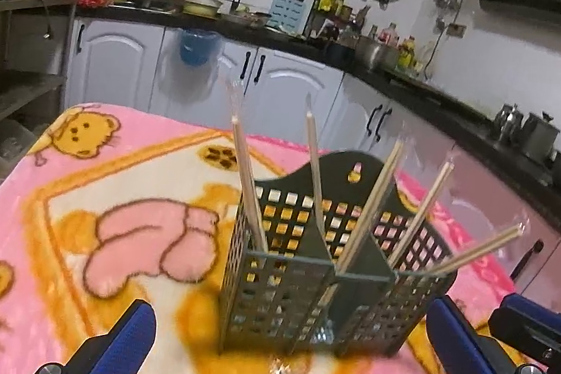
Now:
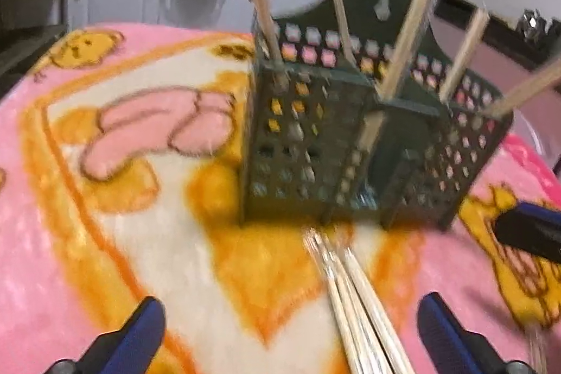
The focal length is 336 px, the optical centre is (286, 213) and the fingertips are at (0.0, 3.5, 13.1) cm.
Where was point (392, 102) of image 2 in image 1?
[348, 276]
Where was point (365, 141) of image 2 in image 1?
[324, 300]
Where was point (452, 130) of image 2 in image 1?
[399, 289]
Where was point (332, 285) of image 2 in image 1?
out of view
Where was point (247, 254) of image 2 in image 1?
out of view
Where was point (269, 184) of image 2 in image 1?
[245, 326]
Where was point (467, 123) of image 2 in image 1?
[413, 282]
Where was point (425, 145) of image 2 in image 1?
[375, 301]
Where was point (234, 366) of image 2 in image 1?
out of view
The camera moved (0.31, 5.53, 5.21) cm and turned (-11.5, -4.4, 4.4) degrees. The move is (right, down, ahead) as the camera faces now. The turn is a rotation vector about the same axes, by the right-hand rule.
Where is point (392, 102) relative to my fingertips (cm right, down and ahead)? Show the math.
In image 1: (348, 276)
Lens distortion: too large to triangulate
Estimated depth ≈ 17.4 cm
Right of the camera ≈ 6.0 cm
Down from the camera ≈ -6.2 cm
Offset = (right, down, depth) - fingertips = (6.0, -6.2, 17.4) - (0.0, 3.5, 13.1) = (6.0, -9.7, 4.3) cm
Would closing now pinch that exact spot? no
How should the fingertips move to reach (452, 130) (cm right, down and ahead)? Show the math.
In image 1: (399, 289)
Lens distortion: too large to triangulate
Estimated depth ≈ 19.2 cm
Right of the camera ≈ 10.7 cm
Down from the camera ≈ -5.4 cm
Offset = (right, down, depth) - fingertips = (10.7, -5.4, 19.2) - (0.0, 3.5, 13.1) = (10.7, -8.9, 6.1) cm
Would closing now pinch that exact spot? no
